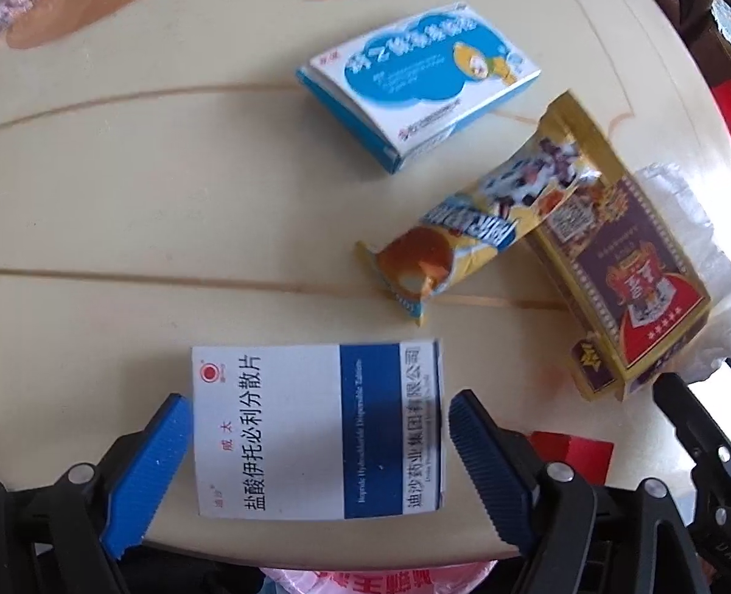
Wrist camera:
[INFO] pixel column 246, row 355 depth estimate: 11.8cm
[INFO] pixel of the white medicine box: column 317, row 431
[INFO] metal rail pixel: No metal rail in this image
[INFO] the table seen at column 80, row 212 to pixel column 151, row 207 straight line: 4.2cm
